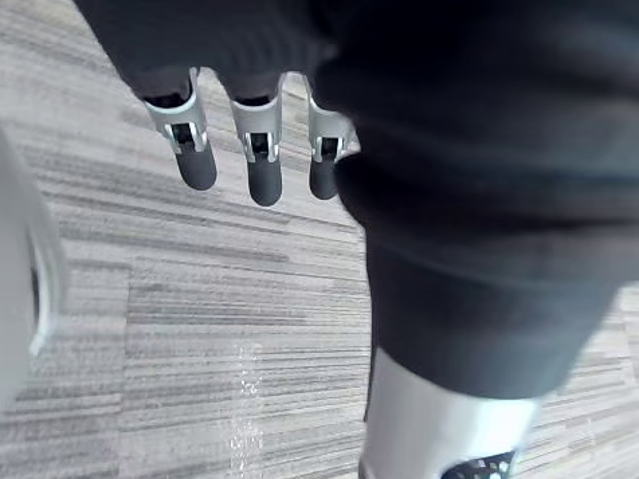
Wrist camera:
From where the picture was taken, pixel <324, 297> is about 80 cm away.
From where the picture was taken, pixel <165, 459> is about 57 cm away.
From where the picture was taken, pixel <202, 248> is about 67 cm away.
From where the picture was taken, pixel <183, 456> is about 58 cm away.
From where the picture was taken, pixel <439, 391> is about 6 cm away.
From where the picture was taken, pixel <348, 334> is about 82 cm away.
